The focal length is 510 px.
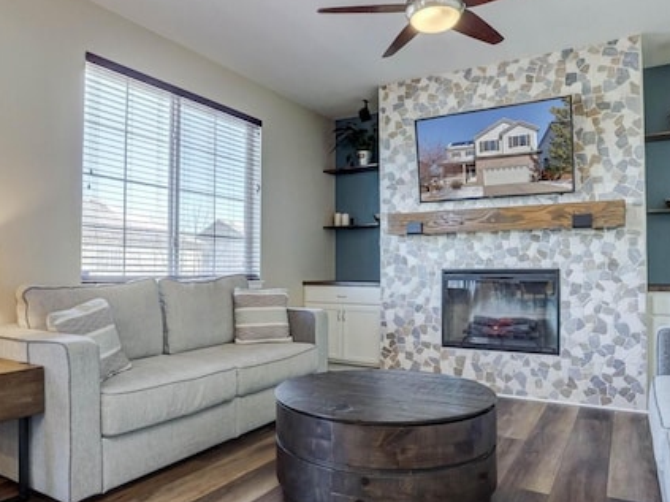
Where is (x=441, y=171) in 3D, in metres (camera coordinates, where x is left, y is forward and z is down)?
(-0.90, 4.40, -0.67)

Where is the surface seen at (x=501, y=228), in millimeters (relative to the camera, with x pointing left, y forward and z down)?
(-1322, 4109, -173)

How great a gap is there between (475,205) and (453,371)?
4.62 feet

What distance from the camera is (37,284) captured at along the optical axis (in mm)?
2857

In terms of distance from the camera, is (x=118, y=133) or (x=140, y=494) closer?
(x=140, y=494)

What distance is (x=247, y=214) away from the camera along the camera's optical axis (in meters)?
4.54

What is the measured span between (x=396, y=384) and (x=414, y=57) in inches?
108

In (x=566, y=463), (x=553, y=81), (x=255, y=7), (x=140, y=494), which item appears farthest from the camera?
(x=553, y=81)

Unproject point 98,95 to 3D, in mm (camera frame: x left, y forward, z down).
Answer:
(1508, 3253, -988)

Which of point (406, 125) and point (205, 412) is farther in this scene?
point (406, 125)

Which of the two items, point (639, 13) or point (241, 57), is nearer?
point (639, 13)

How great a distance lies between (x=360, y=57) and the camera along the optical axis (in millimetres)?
4077

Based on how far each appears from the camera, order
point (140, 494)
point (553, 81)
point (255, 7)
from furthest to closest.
point (553, 81), point (255, 7), point (140, 494)

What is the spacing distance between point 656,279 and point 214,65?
394 centimetres

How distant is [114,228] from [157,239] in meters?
0.37

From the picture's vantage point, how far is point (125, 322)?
291 centimetres

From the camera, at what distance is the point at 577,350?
3.87m

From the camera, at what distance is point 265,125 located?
471 centimetres

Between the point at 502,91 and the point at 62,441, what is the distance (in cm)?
388

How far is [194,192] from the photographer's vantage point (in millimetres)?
3982

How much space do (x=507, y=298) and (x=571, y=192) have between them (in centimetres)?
96

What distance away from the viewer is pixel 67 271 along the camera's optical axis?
9.92 feet

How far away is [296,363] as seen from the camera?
3.37 metres
